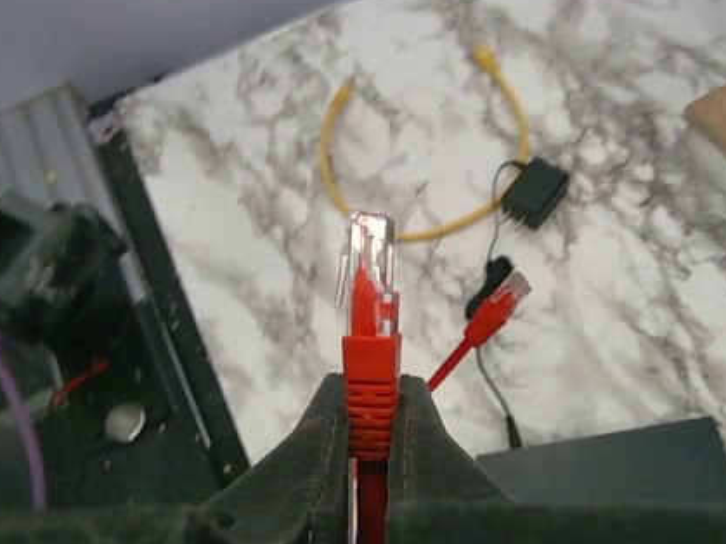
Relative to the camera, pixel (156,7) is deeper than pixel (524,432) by 0.226 m.
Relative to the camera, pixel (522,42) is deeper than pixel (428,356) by 0.142 m.
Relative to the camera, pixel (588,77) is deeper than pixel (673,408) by 0.157 m.
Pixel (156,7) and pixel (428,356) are 0.449 m apart.
